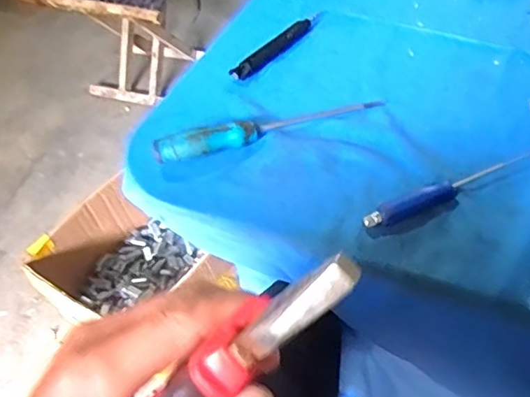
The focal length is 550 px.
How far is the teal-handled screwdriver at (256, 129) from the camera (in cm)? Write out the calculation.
Edge pixels: (153, 151), (383, 102)
Actual span across the view ≈ 24.9 cm
Span in the image = √((383 - 153)² + (151 - 102)²) = 235 px
Depth = focal length × actual span / span in the image = 550 × 24.9 / 235 = 58.3 cm
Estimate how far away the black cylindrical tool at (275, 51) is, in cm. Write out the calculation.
Edge pixels: (234, 78), (315, 18)
Actual span across the view ≈ 12.7 cm
Span in the image = √((315 - 234)² + (78 - 18)²) = 101 px
Depth = focal length × actual span / span in the image = 550 × 12.7 / 101 = 69.2 cm
